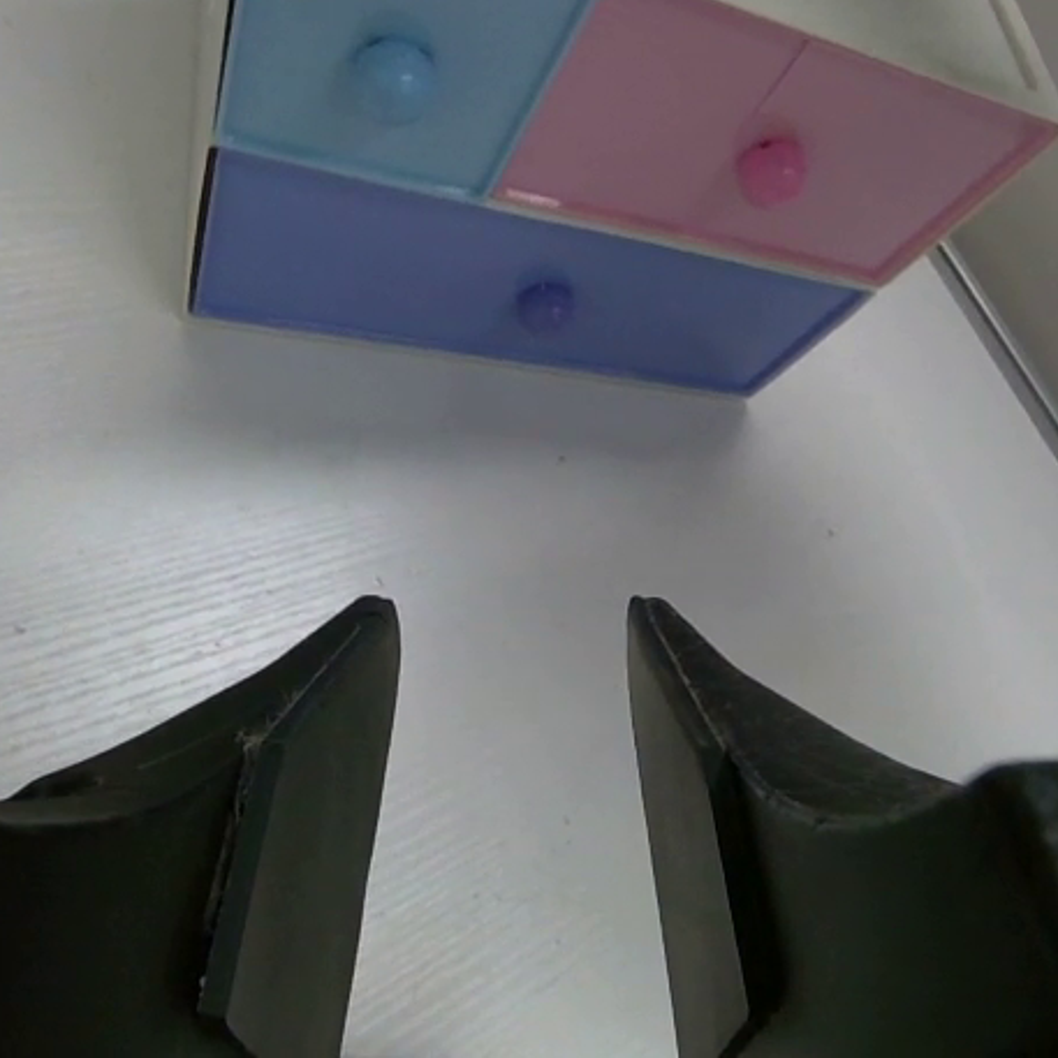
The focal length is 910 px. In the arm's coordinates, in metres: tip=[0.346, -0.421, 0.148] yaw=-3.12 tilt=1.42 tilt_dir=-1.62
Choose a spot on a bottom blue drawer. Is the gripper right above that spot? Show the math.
Bottom blue drawer: pixel (304, 248)
Spot straight below the gripper: (335, 779)
Gap right in the image ~ -0.036 m
Gap up in the image ~ 0.147 m
Image right, in the arm's axes = (cos(yaw), sin(yaw)) = (cos(-3.12), sin(-3.12)) = (-1.000, -0.022)
Image up, in the arm's axes = (-sin(yaw), cos(yaw)) = (0.022, -1.000)
Move = gap right * image right + gap up * image up = -0.036 * (-1.000, -0.022) + 0.147 * (0.022, -1.000) = (0.039, -0.146) m
Target = tip + move = (0.346, -0.421) + (0.039, -0.146) = (0.385, -0.567) m
Distance to move = sqrt(0.039**2 + (-0.146)**2) = 0.151 m
Lined up (within 0.02 m)? 0.151 >= 0.02, so no
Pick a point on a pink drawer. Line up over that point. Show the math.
Pink drawer: pixel (695, 121)
Spot straight below the gripper: (335, 779)
Gap right in the image ~ 0.052 m
Gap up in the image ~ 0.154 m
Image right, in the arm's axes = (cos(yaw), sin(yaw)) = (cos(-3.12), sin(-3.12)) = (-1.000, -0.022)
Image up, in the arm's axes = (-sin(yaw), cos(yaw)) = (0.022, -1.000)
Move = gap right * image right + gap up * image up = 0.052 * (-1.000, -0.022) + 0.154 * (0.022, -1.000) = (-0.049, -0.155) m
Target = tip + move = (0.346, -0.421) + (-0.049, -0.155) = (0.297, -0.576) m
Distance to move = sqrt((-0.049)**2 + (-0.155)**2) = 0.163 m
Lined up before moving (within 0.02 m)? 0.163 >= 0.02, so no
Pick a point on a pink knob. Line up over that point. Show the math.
Pink knob: pixel (774, 167)
Spot straight below the gripper: (335, 779)
Gap right in the image ~ 0.079 m
Gap up in the image ~ 0.151 m
Image right, in the arm's axes = (cos(yaw), sin(yaw)) = (cos(-3.12), sin(-3.12)) = (-1.000, -0.022)
Image up, in the arm's axes = (-sin(yaw), cos(yaw)) = (0.022, -1.000)
Move = gap right * image right + gap up * image up = 0.079 * (-1.000, -0.022) + 0.151 * (0.022, -1.000) = (-0.076, -0.153) m
Target = tip + move = (0.346, -0.421) + (-0.076, -0.153) = (0.270, -0.574) m
Distance to move = sqrt((-0.076)**2 + (-0.153)**2) = 0.171 m
Lined up before moving (within 0.02 m)? 0.171 >= 0.02, so no
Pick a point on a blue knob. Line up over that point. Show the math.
Blue knob: pixel (392, 68)
Spot straight below the gripper: (335, 779)
Gap right in the image ~ -0.029 m (measured parallel to the ground, though from here the point appears right of the landing spot)
Gap up in the image ~ 0.141 m
Image right, in the arm's axes = (cos(yaw), sin(yaw)) = (cos(-3.12), sin(-3.12)) = (-1.000, -0.022)
Image up, in the arm's axes = (-sin(yaw), cos(yaw)) = (0.022, -1.000)
Move = gap right * image right + gap up * image up = -0.029 * (-1.000, -0.022) + 0.141 * (0.022, -1.000) = (0.032, -0.140) m
Target = tip + move = (0.346, -0.421) + (0.032, -0.140) = (0.378, -0.561) m
Distance to move = sqrt(0.032**2 + (-0.140)**2) = 0.144 m
Lined up before moving (within 0.02 m)? 0.144 >= 0.02, so no
